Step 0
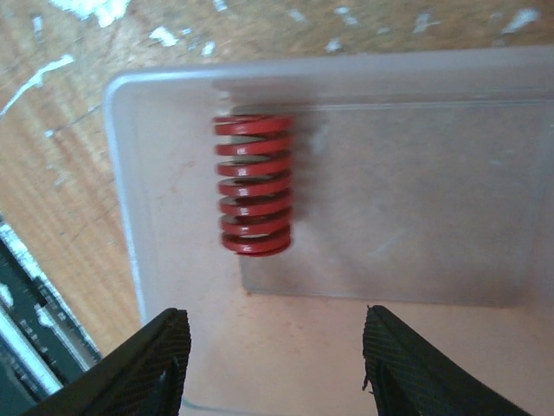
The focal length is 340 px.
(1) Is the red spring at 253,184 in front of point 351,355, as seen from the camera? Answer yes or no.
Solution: yes
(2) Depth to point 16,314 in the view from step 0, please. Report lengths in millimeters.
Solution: 207
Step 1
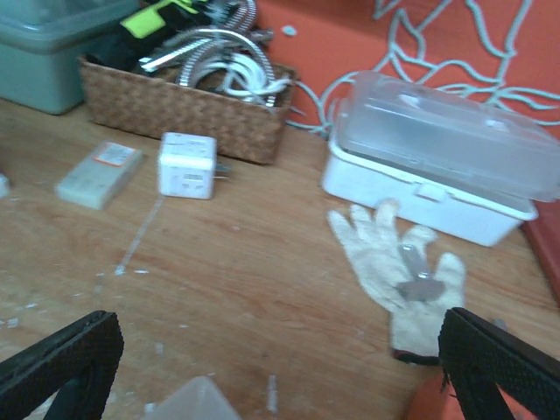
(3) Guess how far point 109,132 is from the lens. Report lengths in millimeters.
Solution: 455
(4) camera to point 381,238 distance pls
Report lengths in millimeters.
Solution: 415
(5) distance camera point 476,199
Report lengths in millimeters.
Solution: 407
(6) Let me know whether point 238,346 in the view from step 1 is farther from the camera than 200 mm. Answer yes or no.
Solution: yes
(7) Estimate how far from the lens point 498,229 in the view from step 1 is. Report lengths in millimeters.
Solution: 431
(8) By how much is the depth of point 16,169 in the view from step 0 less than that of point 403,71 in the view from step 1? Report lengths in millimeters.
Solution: 347
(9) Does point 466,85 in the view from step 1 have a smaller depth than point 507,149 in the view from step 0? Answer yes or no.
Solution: no
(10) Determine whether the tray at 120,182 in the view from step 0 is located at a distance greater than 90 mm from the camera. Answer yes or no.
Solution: yes
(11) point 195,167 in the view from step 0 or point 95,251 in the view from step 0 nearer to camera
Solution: point 195,167 in the view from step 0
